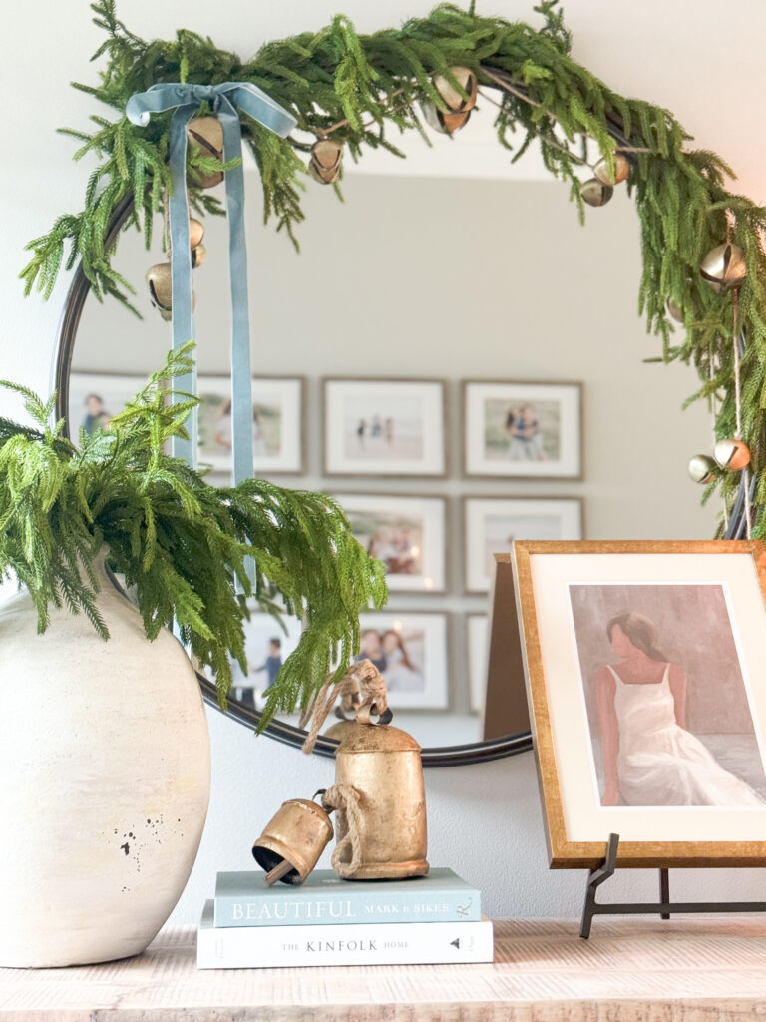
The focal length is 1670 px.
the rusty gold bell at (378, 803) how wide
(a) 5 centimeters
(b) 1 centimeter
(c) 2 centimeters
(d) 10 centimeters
(d)

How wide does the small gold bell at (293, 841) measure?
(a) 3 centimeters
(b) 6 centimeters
(b)

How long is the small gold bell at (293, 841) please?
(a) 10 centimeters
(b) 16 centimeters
(a)

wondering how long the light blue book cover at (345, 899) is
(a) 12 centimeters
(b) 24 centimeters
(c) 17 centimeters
(b)

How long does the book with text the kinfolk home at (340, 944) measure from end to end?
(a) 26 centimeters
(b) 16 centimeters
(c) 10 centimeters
(a)

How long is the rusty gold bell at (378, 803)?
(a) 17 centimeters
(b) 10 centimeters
(a)

